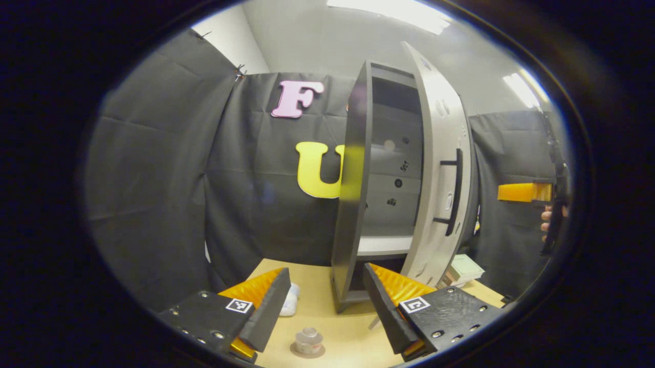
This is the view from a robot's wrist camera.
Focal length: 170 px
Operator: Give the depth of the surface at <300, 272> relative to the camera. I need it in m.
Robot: about 0.731m
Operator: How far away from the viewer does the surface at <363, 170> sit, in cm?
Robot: about 37.3cm
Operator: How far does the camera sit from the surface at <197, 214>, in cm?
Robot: about 63.8cm
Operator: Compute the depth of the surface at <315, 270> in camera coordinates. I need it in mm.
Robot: about 767mm
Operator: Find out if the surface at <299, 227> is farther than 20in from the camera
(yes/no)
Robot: yes
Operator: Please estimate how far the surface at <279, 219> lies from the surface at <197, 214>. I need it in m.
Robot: about 0.453m
